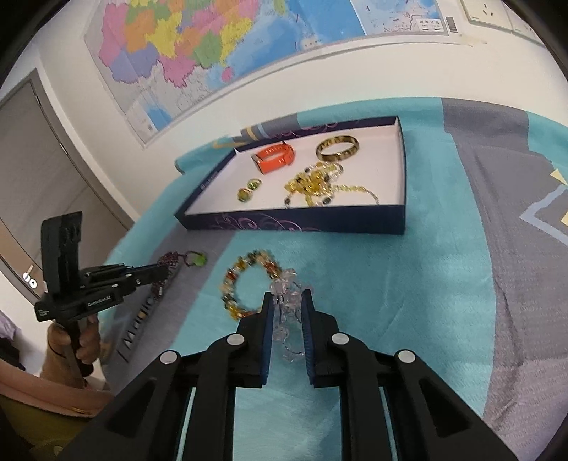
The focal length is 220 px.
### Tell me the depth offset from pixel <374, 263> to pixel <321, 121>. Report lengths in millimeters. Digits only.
176

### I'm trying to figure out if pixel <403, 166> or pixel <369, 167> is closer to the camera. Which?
pixel <403, 166>

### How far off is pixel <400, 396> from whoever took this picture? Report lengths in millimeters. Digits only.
48

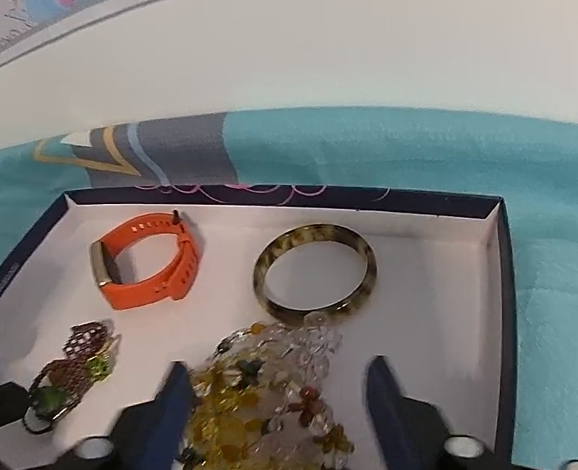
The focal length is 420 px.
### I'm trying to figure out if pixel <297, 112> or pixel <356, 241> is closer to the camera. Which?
pixel <356, 241>

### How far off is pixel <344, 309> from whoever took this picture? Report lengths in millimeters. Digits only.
181

